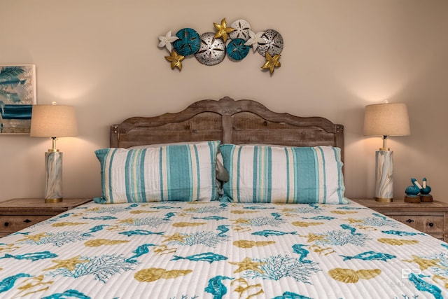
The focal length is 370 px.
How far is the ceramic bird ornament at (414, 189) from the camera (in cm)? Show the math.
Opposite edges: (413, 178), (411, 203)
Physical span ~ 17.5 cm
Span in the image = sqrt((413 - 411)**2 + (203 - 178)**2) = 25 px
Depth = focal length * physical span / span in the image = 370 * 17.5 / 25 = 259.0 cm
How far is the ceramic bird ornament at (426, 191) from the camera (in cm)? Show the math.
Opposite edges: (425, 177), (427, 202)
Physical span ~ 17.5 cm
Span in the image = sqrt((427 - 425)**2 + (202 - 177)**2) = 25 px
Depth = focal length * physical span / span in the image = 370 * 17.5 / 25 = 259.0 cm
